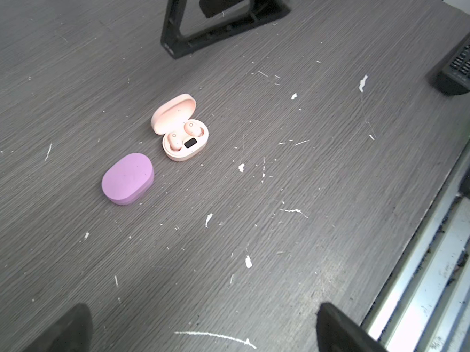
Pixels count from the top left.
The lilac case near [128, 177] has a width of 2.3 inches.
From the viewpoint of this photo, the lilac case near [128, 177] is 10.0 inches away.
The distance from the camera to the peach charging case near [172, 115] is 11.0 inches.
The distance from the peach charging case near [172, 115] to the earbud near [193, 129] is 1.2 inches.
The earbud near [193, 129] lies at roughly 11.2 inches from the camera.
